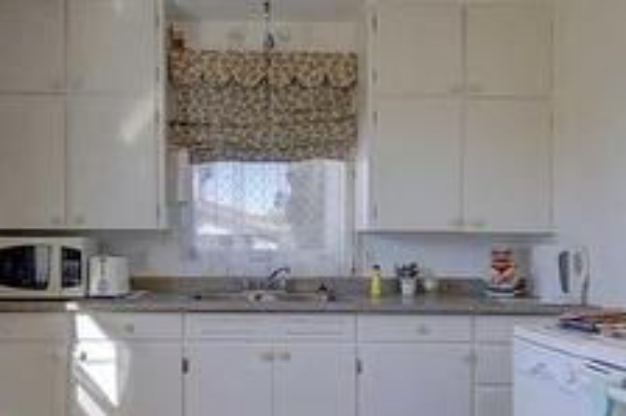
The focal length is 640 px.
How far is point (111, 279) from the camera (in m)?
3.033
